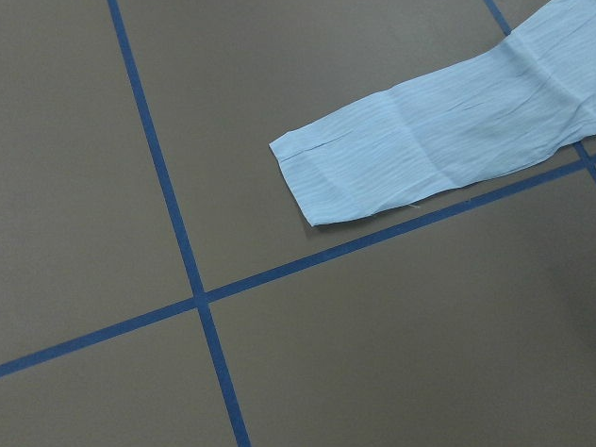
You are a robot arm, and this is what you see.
Question: What distance separates the spot at pixel (521,422) from the camera (inches)?
Answer: approximately 14.2 inches

Question: Relative to the camera, is the spot at pixel (590,400) farther off than the spot at pixel (333,46)? Answer yes or no.
Answer: no

Question: Who's closer to the camera, the spot at pixel (256,18) or the spot at pixel (460,356)?
Answer: the spot at pixel (460,356)

Question: Estimate depth: the spot at pixel (179,92). (Unit: inches)
Answer: approximately 17.7 inches

Question: How far is the spot at pixel (590,400) away from the spot at pixel (460,356) (inches)?
Answer: approximately 4.5 inches

Question: From the camera, how far is the spot at pixel (4,238) (inches)?
Answer: approximately 15.7 inches

Question: Please determine how far apart the spot at pixel (521,422) and the spot at pixel (333,46) are. (Unit: inches)
Answer: approximately 15.8 inches

